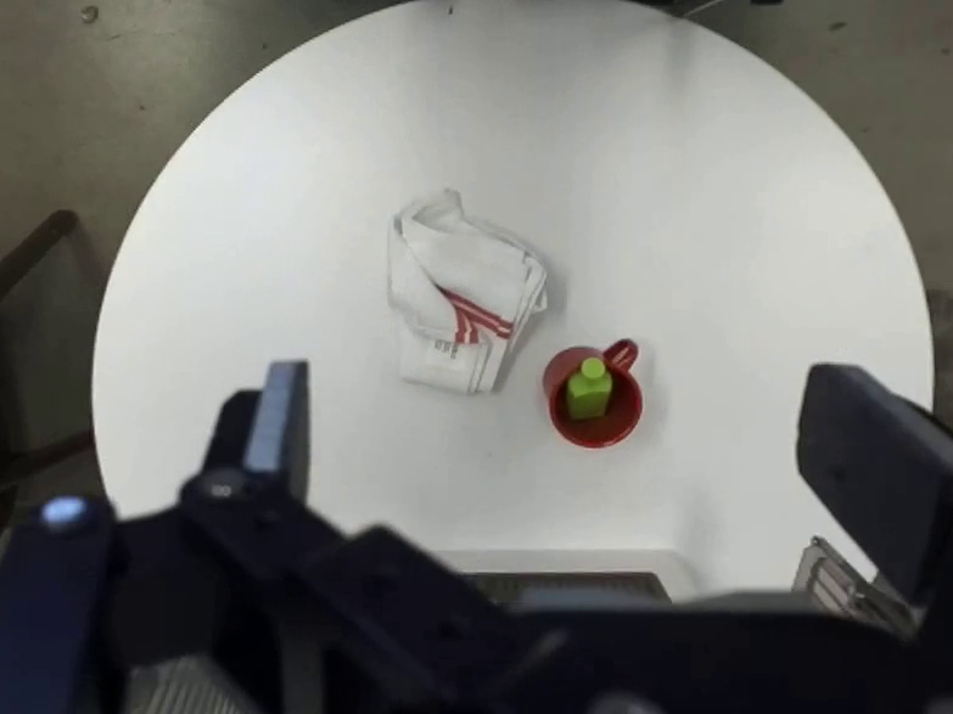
Does the white towel stretch wider than 30 cm?

nope

What's the depth to the white towel?

89.7 cm

Find the distance between the white towel at (469, 279) and the red mug at (593, 434).

20.2 cm

